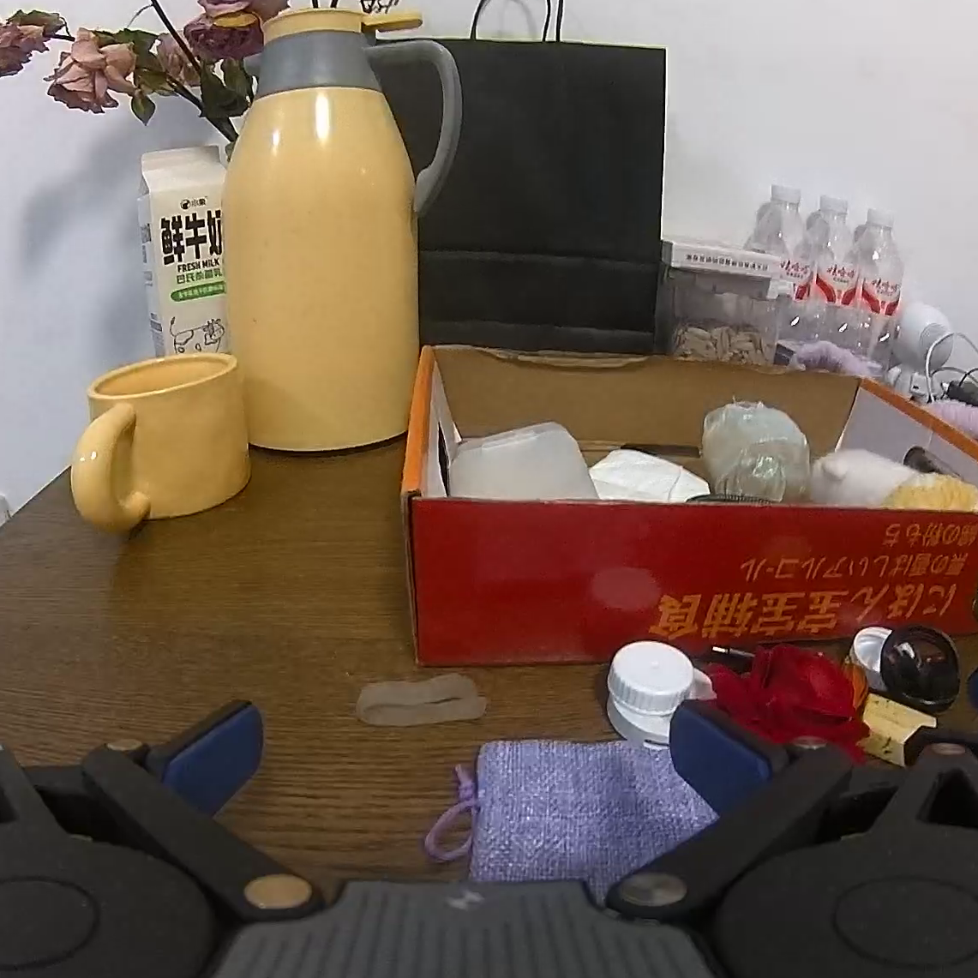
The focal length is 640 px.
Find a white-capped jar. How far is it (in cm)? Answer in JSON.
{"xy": [648, 687], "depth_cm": 20.1}
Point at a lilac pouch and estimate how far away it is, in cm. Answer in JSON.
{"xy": [584, 807], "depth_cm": 17.5}
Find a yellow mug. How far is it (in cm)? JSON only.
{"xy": [168, 439], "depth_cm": 32.3}
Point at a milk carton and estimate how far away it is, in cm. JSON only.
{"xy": [185, 242], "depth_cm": 43.9}
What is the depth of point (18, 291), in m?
0.604
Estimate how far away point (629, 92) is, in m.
0.426
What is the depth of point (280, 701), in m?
0.223
